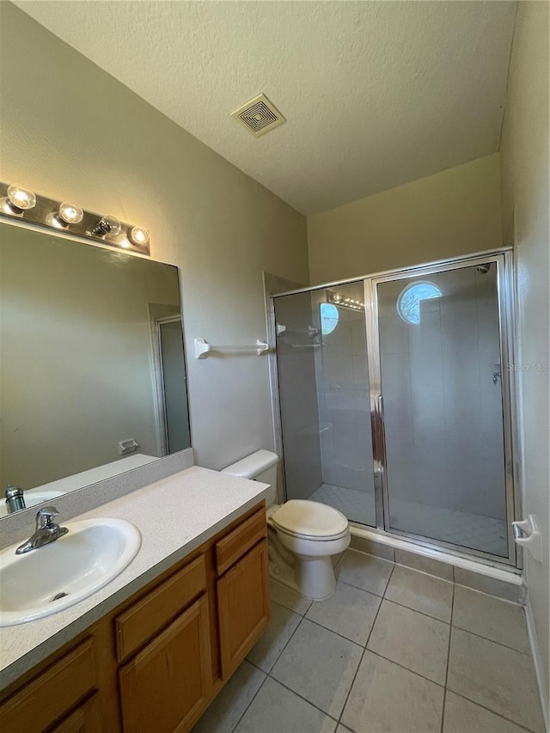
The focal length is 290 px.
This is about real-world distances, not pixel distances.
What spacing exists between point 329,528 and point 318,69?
90.3 inches

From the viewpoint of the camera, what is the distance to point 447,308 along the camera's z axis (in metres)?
2.16

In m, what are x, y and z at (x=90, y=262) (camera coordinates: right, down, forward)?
(-0.79, -0.45, 1.25)

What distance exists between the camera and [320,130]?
1701 millimetres

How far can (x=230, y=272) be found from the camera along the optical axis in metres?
1.92

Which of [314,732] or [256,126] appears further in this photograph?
[256,126]

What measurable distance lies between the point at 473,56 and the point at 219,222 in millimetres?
1442

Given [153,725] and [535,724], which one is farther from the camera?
[535,724]

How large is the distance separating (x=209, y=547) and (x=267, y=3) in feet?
6.63

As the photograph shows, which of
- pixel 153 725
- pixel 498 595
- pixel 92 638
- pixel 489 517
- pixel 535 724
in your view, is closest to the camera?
pixel 92 638

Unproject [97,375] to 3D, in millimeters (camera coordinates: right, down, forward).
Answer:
(-769, 37, 1268)

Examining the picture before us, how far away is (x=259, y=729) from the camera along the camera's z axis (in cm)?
109

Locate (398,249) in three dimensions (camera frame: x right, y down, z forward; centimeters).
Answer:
(101, -95, 239)

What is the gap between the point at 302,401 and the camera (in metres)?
2.58

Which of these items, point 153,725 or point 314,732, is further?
point 314,732

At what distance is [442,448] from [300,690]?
174 centimetres

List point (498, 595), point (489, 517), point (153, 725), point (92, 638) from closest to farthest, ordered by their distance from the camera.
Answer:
point (92, 638) → point (153, 725) → point (498, 595) → point (489, 517)

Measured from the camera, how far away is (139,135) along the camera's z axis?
4.69 ft

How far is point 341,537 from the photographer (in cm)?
158

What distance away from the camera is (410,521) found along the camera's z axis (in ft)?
6.84

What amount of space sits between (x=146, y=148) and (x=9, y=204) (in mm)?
748

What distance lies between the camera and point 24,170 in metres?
1.06

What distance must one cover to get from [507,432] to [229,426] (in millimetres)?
1587
